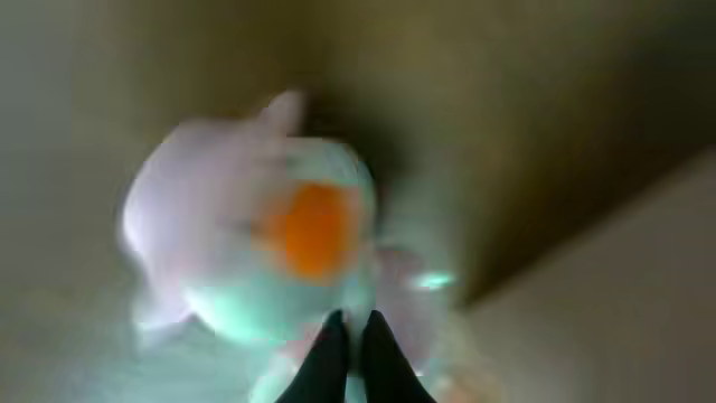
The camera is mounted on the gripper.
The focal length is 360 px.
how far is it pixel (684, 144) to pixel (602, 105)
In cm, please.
4.8
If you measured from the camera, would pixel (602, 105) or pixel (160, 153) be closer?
pixel (160, 153)
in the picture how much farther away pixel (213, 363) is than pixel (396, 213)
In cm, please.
2.3
